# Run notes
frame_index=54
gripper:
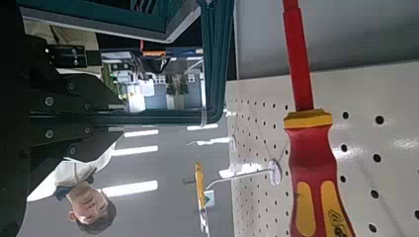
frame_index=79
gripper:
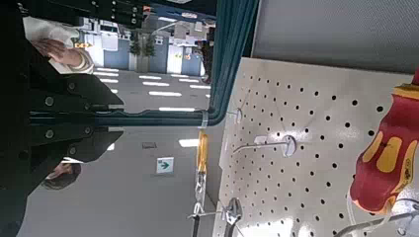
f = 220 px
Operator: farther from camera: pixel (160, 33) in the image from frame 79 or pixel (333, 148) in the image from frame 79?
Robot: pixel (160, 33) in the image from frame 79
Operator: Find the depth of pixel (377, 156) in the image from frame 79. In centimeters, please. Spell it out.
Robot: sixteen centimetres
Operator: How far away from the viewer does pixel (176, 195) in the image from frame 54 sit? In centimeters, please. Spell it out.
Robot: three hundred four centimetres
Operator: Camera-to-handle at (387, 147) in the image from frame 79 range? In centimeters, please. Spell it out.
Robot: fifteen centimetres
